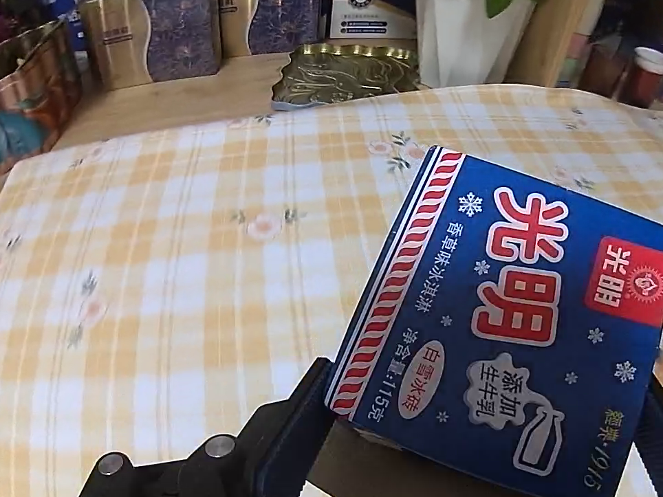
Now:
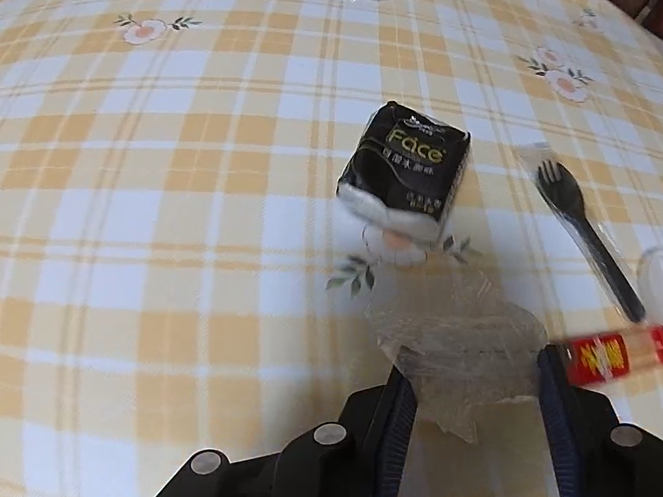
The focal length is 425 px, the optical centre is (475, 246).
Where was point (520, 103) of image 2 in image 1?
hidden
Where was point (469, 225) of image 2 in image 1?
hidden
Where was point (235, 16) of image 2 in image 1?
[331, 204]
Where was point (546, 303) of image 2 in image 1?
hidden
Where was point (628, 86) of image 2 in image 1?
[622, 175]
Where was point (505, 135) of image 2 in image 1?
hidden
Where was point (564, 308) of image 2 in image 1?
hidden
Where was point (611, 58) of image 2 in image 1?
[604, 152]
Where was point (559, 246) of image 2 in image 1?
hidden
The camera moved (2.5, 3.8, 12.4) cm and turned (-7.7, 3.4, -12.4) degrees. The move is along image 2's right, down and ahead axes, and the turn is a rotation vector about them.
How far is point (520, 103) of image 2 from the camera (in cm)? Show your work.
Match in image 1: hidden, so can't triangulate
Depth ≈ 27.3 cm
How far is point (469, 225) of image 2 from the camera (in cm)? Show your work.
Match in image 1: hidden, so can't triangulate
Depth ≈ 20.2 cm
